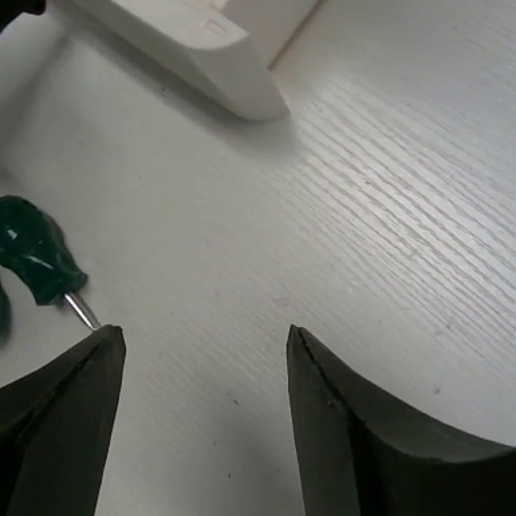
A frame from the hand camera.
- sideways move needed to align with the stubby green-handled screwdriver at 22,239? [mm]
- 97 mm to the left.
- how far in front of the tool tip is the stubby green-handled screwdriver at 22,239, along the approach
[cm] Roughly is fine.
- 10 cm.
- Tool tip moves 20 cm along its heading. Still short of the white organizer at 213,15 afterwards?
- No.
